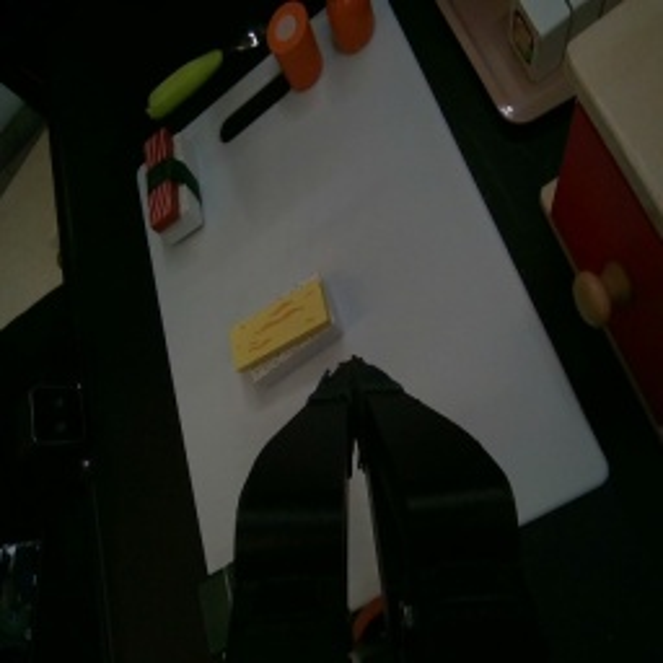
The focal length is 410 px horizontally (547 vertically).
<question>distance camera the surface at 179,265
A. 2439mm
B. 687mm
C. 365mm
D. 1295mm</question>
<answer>C</answer>
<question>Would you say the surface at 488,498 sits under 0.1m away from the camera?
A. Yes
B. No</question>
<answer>A</answer>
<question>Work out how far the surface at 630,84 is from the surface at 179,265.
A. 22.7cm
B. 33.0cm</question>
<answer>B</answer>
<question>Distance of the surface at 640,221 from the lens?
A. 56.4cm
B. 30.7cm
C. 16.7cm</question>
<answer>C</answer>
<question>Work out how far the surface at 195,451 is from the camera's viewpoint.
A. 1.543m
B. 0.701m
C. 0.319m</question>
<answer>C</answer>
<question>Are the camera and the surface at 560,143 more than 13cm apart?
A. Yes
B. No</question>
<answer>A</answer>
